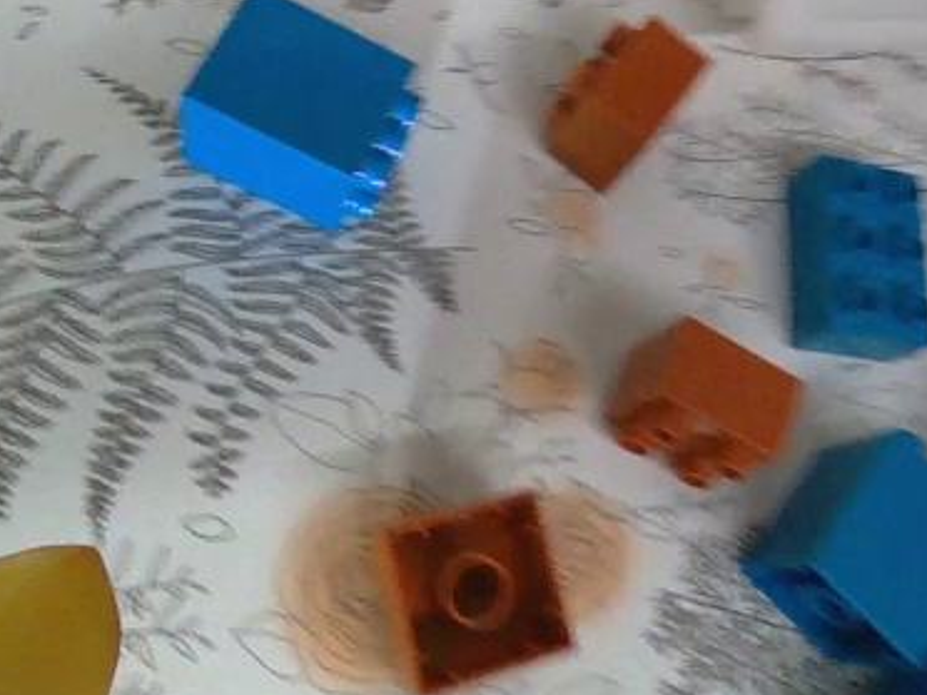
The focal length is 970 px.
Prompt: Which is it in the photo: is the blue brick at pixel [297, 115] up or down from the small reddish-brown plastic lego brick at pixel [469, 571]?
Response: up

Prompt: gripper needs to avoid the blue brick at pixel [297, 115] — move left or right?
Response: right

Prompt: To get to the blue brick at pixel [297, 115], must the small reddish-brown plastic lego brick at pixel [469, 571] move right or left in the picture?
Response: left

